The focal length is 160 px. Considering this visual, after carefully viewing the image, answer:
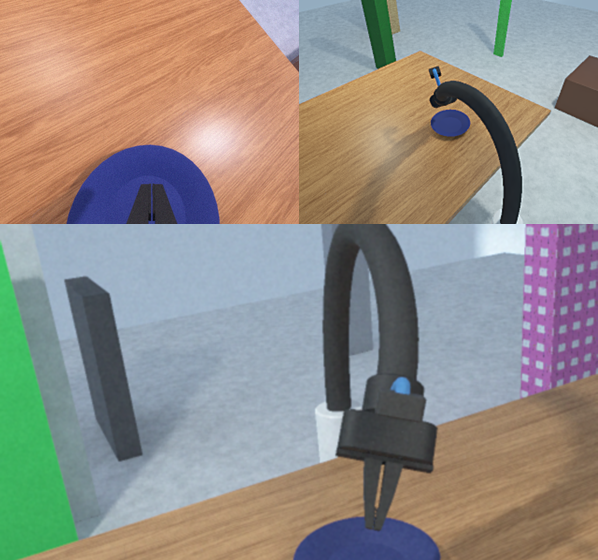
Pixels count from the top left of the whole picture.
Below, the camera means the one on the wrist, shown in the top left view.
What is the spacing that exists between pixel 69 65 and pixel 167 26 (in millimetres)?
178

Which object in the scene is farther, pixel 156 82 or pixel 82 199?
pixel 156 82

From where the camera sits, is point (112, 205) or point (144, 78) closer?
point (112, 205)

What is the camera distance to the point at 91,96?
0.736 feet

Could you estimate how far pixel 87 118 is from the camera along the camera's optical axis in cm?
21.5

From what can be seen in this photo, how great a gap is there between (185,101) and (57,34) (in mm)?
213

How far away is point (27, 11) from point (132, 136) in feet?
0.780

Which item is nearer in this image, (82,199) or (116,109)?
(82,199)

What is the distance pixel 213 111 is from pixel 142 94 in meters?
0.117

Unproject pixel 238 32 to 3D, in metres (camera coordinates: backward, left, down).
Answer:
(-0.324, -0.179, -0.160)

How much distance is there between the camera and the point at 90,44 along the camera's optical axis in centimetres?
24.6

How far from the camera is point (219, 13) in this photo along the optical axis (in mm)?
328

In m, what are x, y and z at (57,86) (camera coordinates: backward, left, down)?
(-0.219, 0.121, -0.034)

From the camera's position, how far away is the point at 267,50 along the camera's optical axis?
0.328 m

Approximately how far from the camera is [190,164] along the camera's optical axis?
0.683 feet

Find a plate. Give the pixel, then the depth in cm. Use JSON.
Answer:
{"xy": [124, 181], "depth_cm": 19.8}

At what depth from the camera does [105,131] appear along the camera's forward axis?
21.5 cm

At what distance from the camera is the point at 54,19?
9.65 inches
